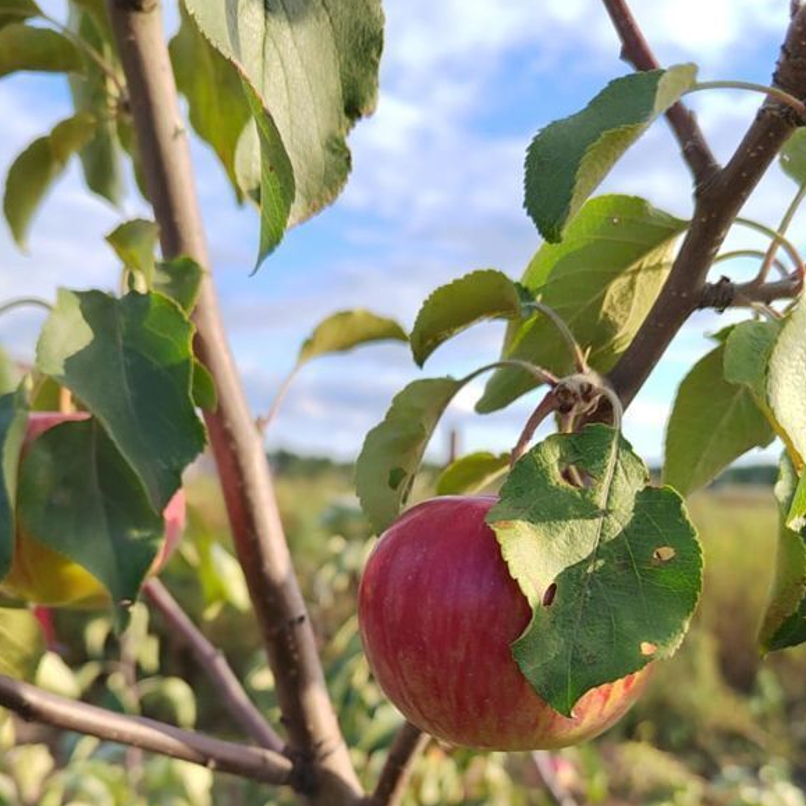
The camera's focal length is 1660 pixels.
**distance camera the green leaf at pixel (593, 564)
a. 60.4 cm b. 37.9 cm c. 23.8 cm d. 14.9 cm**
b

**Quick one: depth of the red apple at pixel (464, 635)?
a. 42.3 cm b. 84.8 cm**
a

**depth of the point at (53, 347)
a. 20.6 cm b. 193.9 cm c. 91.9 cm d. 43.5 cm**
d

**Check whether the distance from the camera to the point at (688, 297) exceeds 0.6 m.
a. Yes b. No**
b

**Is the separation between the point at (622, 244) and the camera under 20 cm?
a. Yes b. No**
b

